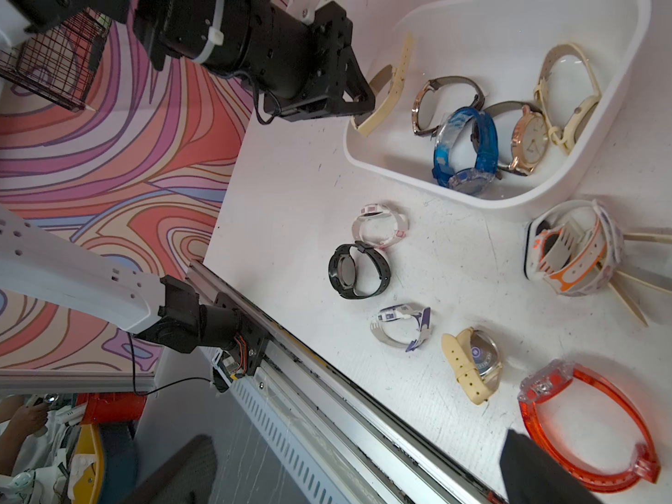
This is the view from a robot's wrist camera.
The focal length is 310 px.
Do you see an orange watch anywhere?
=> yep
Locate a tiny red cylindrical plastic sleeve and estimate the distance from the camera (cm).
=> This image doesn't seem to have a tiny red cylindrical plastic sleeve in it.
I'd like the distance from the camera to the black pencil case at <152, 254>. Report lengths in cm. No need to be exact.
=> The camera can't see the black pencil case from here.
